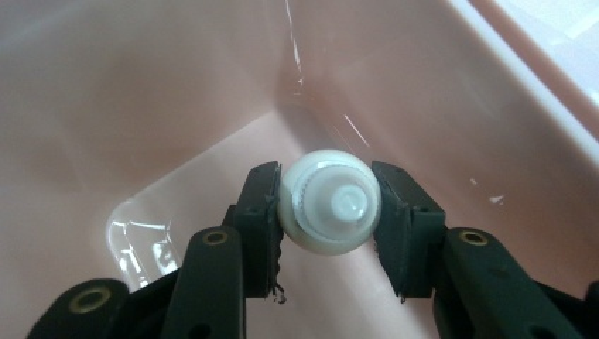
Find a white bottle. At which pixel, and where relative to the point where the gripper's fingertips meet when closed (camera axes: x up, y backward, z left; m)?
(329, 204), offset (-0.003, 0.032, 0.001)

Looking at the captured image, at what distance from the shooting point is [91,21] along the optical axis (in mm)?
80

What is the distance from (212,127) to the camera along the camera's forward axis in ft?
0.55

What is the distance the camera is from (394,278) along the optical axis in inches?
3.14

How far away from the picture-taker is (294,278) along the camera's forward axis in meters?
0.17

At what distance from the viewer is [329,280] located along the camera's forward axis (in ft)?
0.55

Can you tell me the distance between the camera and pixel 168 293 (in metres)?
0.07

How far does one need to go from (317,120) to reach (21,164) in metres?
0.14

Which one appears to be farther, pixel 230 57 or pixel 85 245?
pixel 85 245

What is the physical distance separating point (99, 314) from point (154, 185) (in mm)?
140

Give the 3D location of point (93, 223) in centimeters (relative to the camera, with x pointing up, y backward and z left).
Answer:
(-3.1, -17.0, 11.4)

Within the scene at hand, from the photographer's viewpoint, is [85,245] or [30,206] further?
[85,245]

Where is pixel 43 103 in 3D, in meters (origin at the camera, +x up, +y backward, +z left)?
(0.020, -0.093, 0.078)

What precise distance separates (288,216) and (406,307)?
4.60 inches

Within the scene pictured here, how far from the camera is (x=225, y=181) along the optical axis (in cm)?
18.1

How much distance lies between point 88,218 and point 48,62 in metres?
0.11

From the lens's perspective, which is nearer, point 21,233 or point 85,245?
point 21,233

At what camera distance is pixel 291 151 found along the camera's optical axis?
18.3 cm
